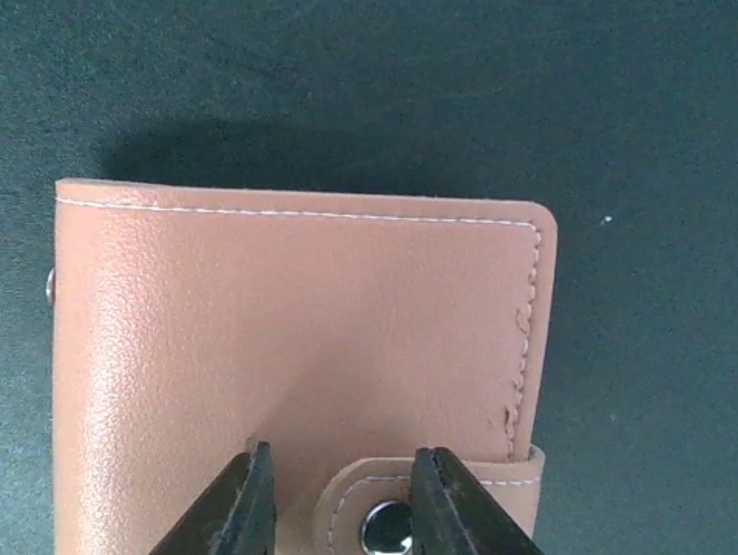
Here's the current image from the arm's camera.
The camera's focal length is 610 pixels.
How far is the card holder located at (286,316) from where the picture was taken, in centimeters?
The card holder located at (286,316) lies at roughly 9.0 centimeters from the camera.
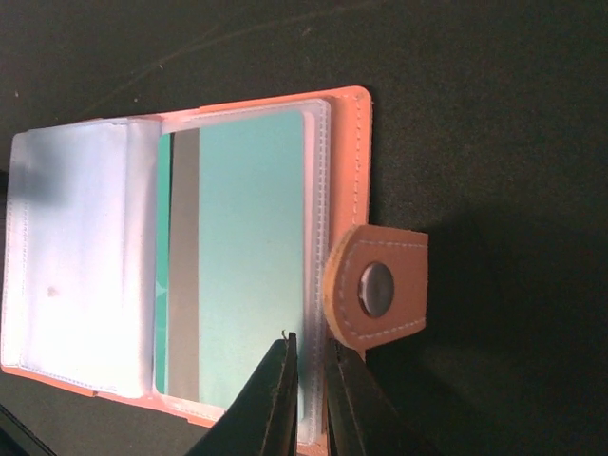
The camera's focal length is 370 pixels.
How far is the teal credit card located at (252,256) from where the picture was taken, in centimeters?
The teal credit card located at (252,256) lies at roughly 10.7 centimeters from the camera.
